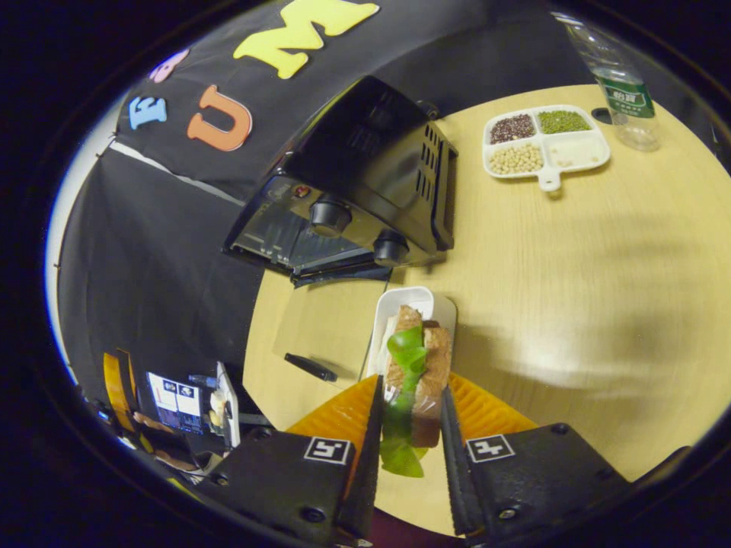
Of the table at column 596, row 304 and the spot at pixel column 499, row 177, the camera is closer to the table at column 596, row 304.
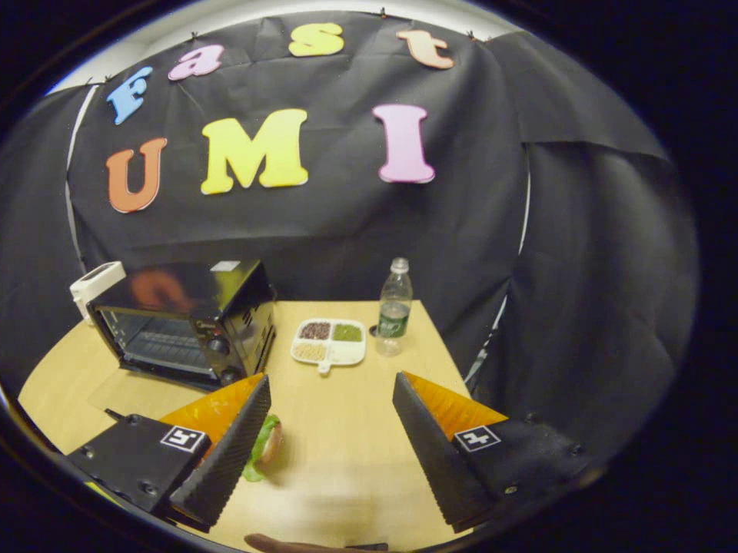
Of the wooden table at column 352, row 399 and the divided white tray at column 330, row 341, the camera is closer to the wooden table.
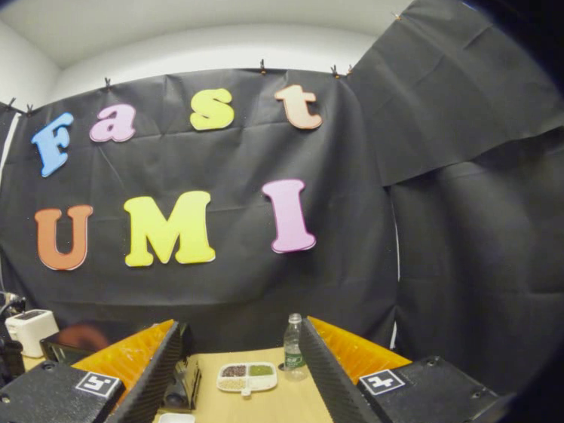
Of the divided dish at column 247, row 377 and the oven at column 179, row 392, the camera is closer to the oven.
